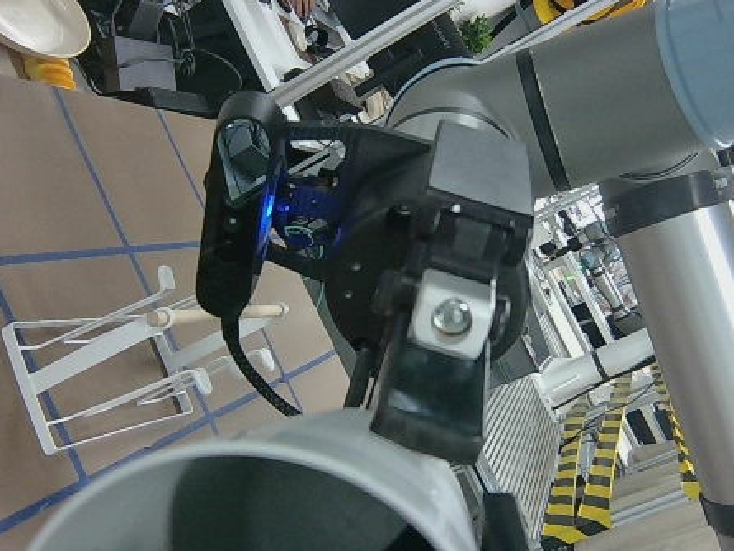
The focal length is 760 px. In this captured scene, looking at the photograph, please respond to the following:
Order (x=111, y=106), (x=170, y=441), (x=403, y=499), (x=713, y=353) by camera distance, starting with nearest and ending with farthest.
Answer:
(x=403, y=499), (x=713, y=353), (x=170, y=441), (x=111, y=106)

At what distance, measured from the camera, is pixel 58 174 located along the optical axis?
0.939 metres

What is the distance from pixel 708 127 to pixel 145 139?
3.168 ft

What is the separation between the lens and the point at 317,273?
0.294 meters

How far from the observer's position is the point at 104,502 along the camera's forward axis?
15.9cm

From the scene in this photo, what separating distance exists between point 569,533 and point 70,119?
1659 mm

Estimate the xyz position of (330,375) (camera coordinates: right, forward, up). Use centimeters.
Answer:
(-6.4, 136.2, -17.7)

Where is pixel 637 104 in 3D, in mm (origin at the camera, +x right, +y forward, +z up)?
(122, 338, 77)

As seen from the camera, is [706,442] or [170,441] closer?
[706,442]

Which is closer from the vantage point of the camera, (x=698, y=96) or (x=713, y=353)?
(x=698, y=96)

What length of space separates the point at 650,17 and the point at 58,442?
2.150ft

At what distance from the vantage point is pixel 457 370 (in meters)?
0.160

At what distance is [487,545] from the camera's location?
0.440 ft

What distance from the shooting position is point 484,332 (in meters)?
0.167

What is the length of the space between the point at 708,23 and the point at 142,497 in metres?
0.298

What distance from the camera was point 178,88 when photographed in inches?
54.15

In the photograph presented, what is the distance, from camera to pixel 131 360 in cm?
90.4

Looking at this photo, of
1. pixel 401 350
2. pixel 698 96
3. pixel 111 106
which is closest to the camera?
pixel 401 350

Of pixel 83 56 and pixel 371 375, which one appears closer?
pixel 371 375

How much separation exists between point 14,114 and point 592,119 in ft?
2.547

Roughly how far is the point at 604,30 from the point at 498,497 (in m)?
0.263

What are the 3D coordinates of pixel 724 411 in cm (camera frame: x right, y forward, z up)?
(21.4, 45.1, -8.2)

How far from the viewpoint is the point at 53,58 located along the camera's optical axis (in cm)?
109.2
